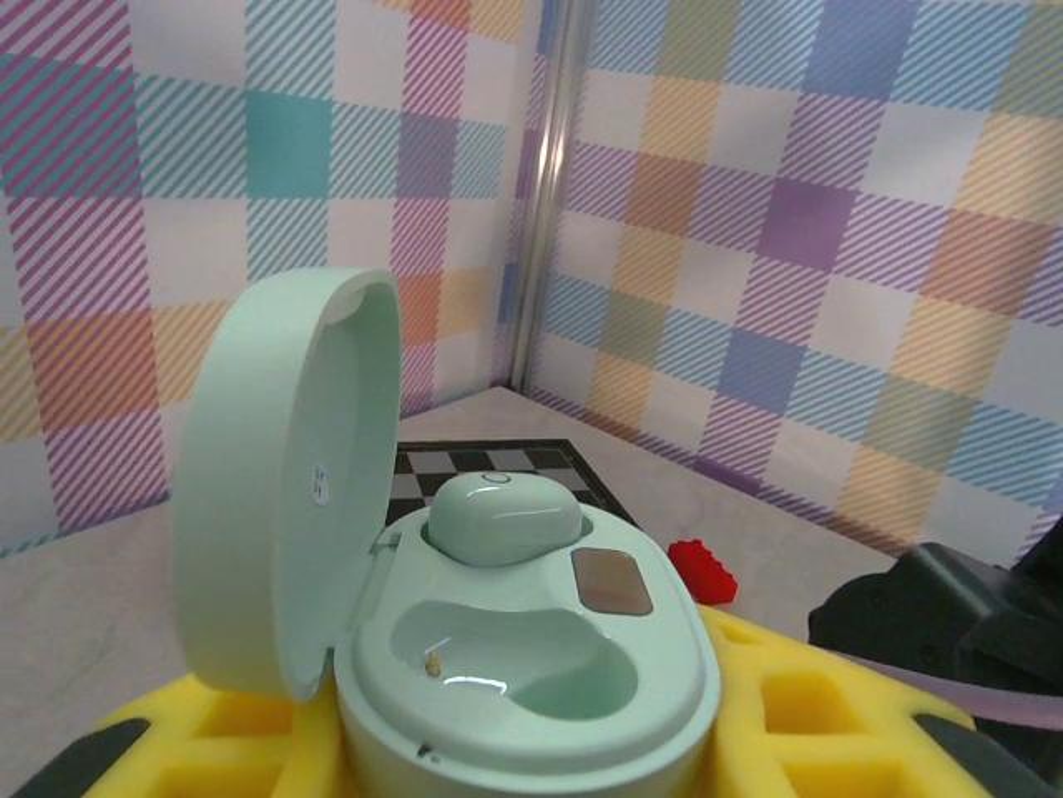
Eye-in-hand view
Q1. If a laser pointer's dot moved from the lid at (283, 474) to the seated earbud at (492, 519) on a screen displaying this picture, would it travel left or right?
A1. right

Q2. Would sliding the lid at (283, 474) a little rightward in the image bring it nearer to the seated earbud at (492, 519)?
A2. yes

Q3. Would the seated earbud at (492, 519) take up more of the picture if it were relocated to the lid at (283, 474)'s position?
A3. yes

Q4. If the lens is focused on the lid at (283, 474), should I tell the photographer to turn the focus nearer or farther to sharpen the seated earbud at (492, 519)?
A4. farther

